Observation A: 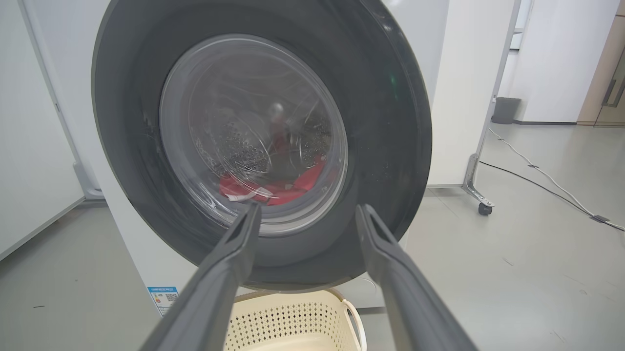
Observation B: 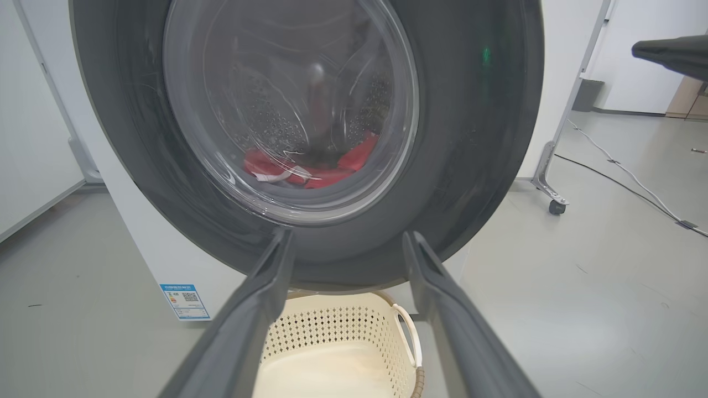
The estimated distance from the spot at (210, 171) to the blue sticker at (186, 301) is 33cm.
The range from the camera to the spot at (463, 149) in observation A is 109cm.
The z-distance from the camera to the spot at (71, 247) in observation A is 68cm.
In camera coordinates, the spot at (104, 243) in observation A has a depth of 71cm.
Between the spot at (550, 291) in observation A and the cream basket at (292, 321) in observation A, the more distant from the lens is the spot at (550, 291) in observation A.
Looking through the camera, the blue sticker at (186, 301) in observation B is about 53cm away.
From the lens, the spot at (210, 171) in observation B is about 35cm away.
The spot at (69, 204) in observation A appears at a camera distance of 91cm.
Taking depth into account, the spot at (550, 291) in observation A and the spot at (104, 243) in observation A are 133cm apart.
